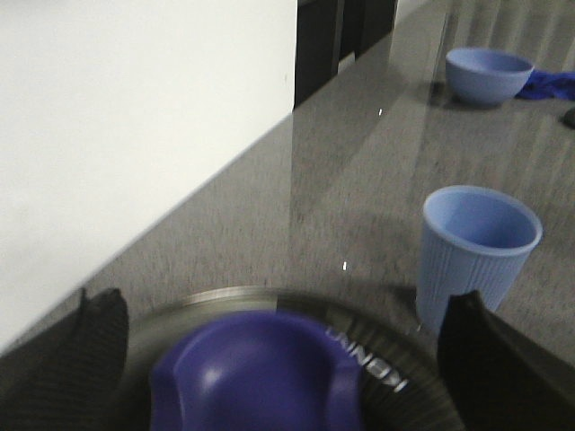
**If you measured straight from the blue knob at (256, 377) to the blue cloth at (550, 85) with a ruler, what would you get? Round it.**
88 cm

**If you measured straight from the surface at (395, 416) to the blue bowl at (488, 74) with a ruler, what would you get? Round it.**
68 cm

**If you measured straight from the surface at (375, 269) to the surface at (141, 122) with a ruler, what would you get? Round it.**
27 cm

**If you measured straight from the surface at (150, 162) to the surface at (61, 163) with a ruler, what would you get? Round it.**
11 cm

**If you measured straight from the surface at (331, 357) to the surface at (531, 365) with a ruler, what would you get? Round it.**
7 cm

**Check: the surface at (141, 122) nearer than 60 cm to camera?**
yes

